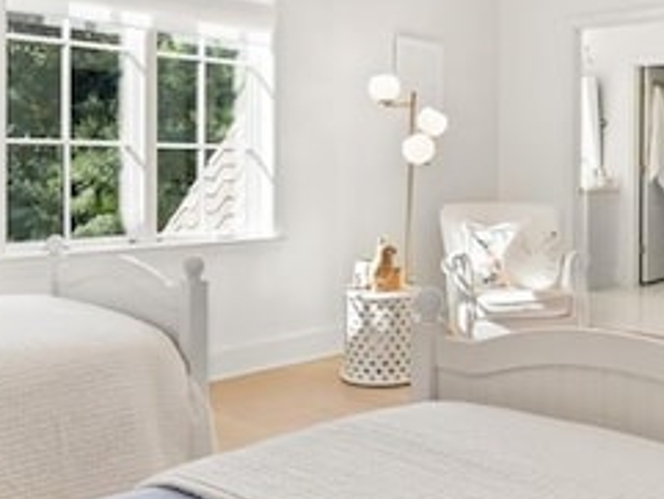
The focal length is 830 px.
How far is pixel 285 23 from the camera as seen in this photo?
175 inches

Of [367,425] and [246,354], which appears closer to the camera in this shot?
[367,425]

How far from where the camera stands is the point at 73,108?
388 cm

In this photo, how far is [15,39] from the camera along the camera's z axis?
12.0 feet

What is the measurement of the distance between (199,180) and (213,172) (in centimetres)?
10

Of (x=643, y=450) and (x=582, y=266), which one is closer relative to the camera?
(x=643, y=450)

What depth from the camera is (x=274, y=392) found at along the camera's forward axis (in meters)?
4.13

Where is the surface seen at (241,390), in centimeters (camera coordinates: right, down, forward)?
(-41, 66, 419)

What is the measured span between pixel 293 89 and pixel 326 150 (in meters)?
0.41

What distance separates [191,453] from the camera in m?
2.74

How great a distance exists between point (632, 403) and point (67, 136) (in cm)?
297

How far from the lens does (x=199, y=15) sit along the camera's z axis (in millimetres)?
4087

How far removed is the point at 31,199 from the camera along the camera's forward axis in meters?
3.78

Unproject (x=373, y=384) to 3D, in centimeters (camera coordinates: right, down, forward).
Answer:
(23, 66, 424)

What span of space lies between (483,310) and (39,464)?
2391 millimetres

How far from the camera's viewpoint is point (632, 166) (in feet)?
22.6

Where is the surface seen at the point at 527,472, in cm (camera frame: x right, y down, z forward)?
(32, 35, 135)

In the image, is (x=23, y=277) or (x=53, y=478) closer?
(x=53, y=478)

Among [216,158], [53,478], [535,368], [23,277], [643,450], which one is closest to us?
[643,450]

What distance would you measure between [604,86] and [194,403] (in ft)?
17.7

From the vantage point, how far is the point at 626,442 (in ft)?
4.87

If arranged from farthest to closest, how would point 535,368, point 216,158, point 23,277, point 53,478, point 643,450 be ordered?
point 216,158
point 23,277
point 53,478
point 535,368
point 643,450

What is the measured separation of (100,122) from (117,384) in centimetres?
176
